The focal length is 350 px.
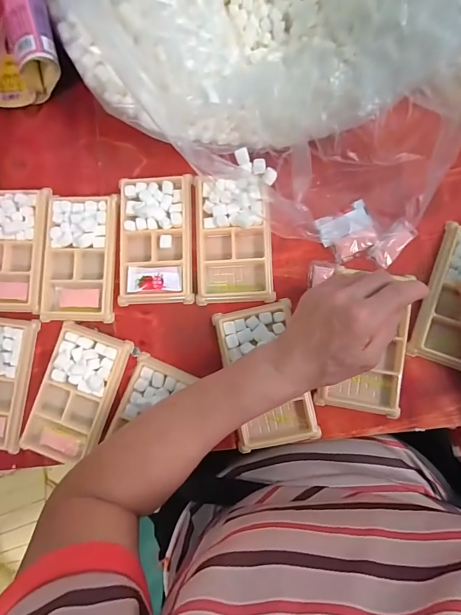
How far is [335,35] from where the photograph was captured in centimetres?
33.7

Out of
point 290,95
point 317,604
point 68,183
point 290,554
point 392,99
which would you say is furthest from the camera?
point 68,183

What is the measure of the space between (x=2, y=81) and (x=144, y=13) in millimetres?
194

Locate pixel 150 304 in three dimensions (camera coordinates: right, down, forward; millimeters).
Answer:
(-85, -3, 376)

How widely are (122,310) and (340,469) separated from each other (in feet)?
0.891

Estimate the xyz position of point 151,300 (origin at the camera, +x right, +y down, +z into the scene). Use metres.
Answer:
(-0.082, -0.008, 0.369)

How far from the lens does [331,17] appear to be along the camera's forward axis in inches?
13.28

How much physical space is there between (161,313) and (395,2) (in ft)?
1.138

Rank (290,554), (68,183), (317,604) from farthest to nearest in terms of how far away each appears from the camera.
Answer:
(68,183) → (290,554) → (317,604)

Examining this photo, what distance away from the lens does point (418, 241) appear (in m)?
0.360

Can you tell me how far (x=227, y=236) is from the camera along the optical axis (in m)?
0.373

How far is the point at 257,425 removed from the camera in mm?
355

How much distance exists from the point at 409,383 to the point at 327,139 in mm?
246

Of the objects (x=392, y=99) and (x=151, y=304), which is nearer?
(x=392, y=99)

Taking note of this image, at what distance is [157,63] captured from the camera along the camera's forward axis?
337mm

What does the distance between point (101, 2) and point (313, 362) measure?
1.214ft

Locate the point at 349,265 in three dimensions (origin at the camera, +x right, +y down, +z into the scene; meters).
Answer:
(0.122, -0.043, 0.363)

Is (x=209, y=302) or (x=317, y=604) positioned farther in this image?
(x=209, y=302)

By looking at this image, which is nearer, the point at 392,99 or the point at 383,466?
the point at 392,99

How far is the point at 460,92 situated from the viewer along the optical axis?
0.936 feet

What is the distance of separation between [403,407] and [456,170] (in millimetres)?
247

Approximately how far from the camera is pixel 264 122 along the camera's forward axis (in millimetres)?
348

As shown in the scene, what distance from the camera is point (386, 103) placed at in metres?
0.308
